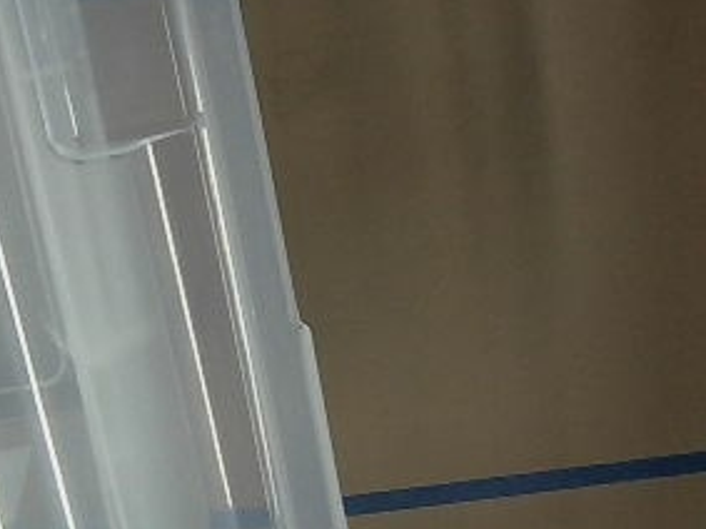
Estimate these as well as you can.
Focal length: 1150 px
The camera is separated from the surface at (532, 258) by 50 cm.
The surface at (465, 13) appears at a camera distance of 47 cm.
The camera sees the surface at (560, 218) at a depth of 50 cm.
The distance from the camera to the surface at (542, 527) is 53 cm.
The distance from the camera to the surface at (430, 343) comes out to 51 cm.
